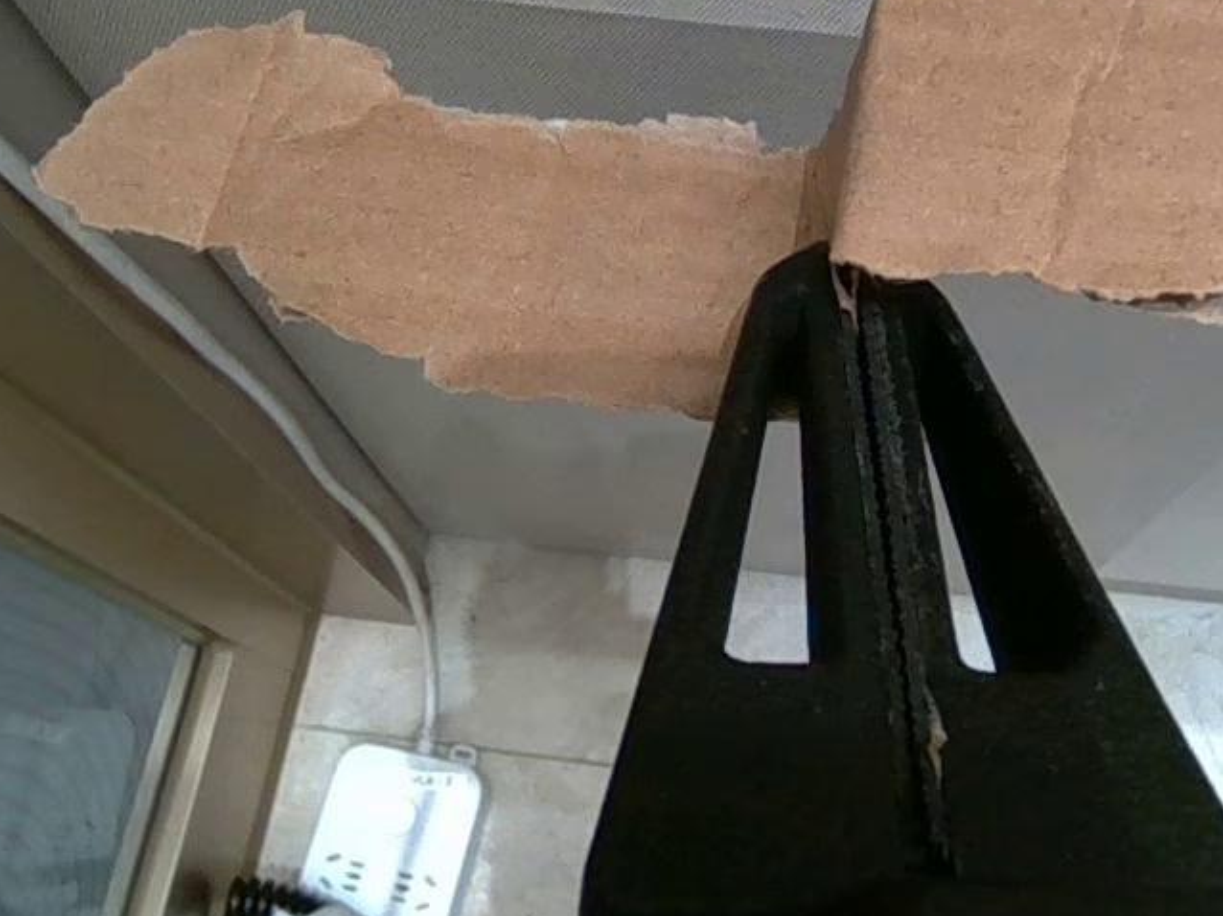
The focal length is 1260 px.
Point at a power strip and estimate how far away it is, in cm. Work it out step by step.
Pixel: (399, 821)
Edges: (315, 836), (465, 877)
Size in pixels = sqrt((465 - 315)^2 + (877 - 836)^2) = 156 px
Physical size ≈ 9.2 cm
Distance = focal length * physical size / size in pixels = 1260 * 9.2 / 156 = 74.3 cm
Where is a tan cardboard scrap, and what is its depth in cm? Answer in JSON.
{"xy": [1124, 140], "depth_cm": 10.4}
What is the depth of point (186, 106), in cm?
13.2
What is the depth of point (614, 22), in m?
0.291
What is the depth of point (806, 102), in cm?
31.5
